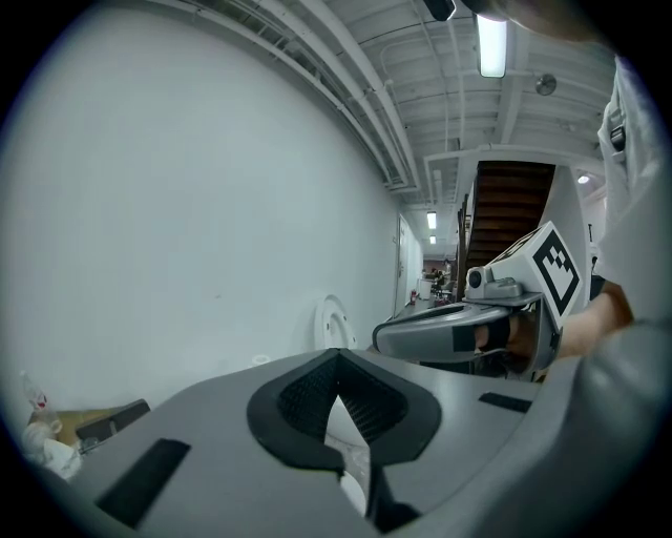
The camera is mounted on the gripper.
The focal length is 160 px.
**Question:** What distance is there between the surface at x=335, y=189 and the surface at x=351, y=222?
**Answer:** 34.7 centimeters.

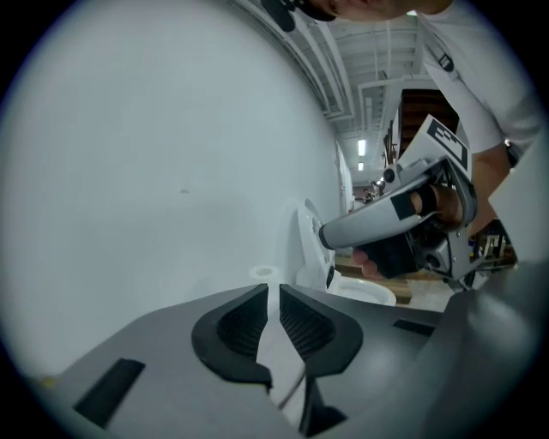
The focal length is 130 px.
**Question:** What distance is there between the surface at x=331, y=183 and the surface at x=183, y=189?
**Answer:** 203.8 centimeters.

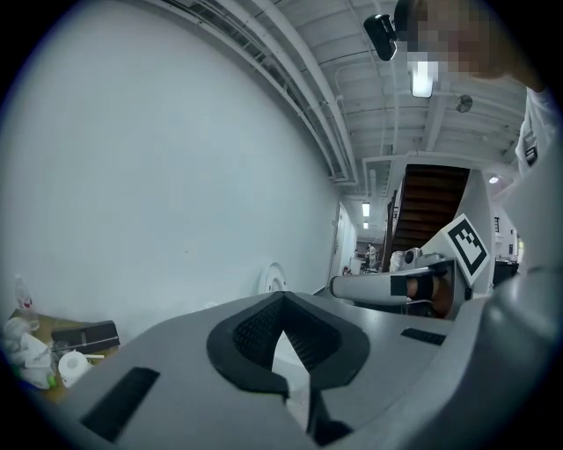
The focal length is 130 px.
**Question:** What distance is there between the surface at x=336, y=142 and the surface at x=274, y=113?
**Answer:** 89.2 centimeters.

